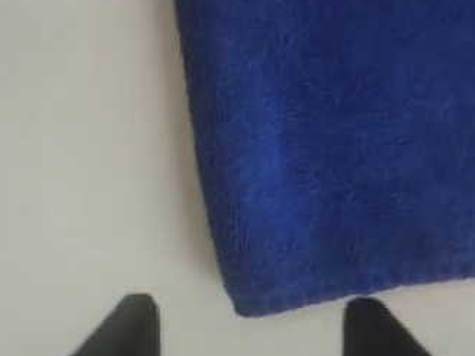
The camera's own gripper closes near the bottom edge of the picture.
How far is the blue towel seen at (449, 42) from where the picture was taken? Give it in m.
0.193 m
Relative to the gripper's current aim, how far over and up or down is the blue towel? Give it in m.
0.055 m right, 0.034 m up
